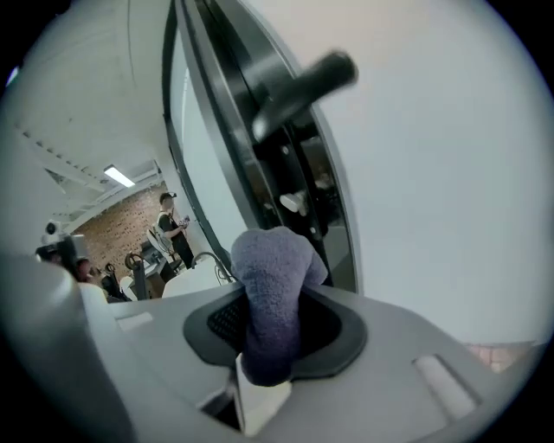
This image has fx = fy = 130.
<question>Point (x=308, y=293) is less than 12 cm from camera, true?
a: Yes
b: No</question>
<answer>a</answer>
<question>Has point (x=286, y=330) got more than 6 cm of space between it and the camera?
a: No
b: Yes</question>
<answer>b</answer>
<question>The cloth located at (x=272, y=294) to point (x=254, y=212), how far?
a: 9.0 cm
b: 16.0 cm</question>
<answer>b</answer>
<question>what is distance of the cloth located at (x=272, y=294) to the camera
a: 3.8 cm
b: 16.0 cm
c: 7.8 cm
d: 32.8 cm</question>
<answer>c</answer>
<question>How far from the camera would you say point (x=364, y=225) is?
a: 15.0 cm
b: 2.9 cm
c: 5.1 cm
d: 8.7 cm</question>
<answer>a</answer>
